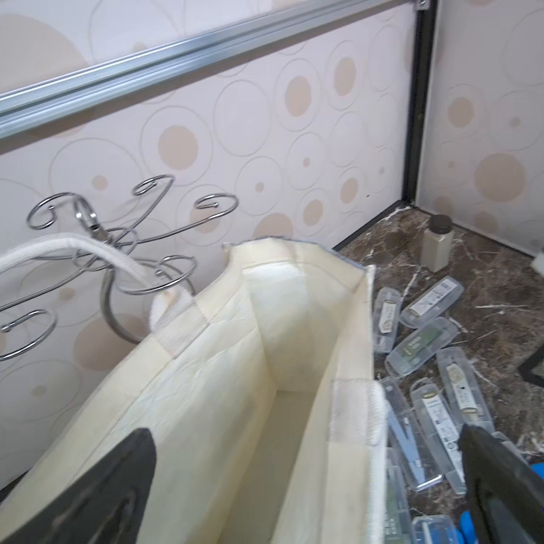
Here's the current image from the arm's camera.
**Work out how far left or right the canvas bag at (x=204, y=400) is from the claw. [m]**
left 0.099 m

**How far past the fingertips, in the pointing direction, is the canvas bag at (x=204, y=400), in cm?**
approx. 14.9 cm

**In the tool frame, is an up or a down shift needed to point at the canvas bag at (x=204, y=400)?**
down

